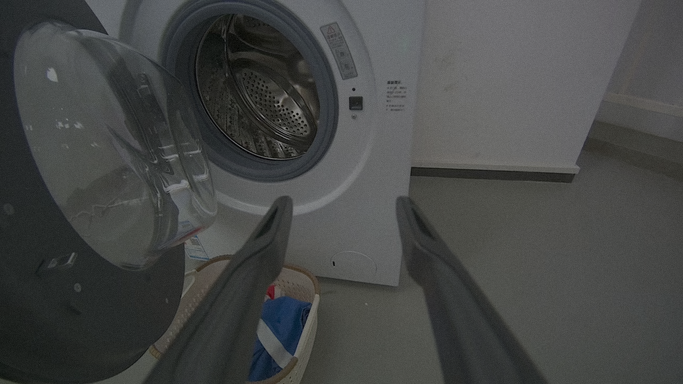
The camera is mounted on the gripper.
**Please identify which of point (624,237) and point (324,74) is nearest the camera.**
Point (324,74)

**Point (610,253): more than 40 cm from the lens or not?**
Yes

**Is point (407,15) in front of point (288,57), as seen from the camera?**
Yes

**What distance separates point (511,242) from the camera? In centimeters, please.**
79.5 cm

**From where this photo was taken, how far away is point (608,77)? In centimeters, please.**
81.2 cm

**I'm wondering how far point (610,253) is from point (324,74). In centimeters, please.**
93.6 cm

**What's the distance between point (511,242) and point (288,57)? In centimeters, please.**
87.4 cm

